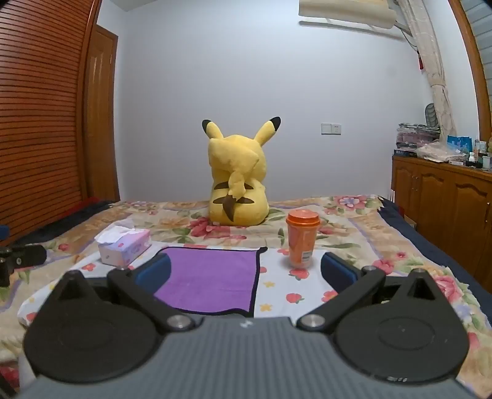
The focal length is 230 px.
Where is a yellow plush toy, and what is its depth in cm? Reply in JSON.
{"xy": [236, 158], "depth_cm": 80.4}
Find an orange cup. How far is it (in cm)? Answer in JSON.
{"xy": [303, 222], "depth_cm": 49.9}
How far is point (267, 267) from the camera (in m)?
0.55
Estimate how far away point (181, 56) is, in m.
1.65
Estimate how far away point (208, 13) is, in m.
1.52
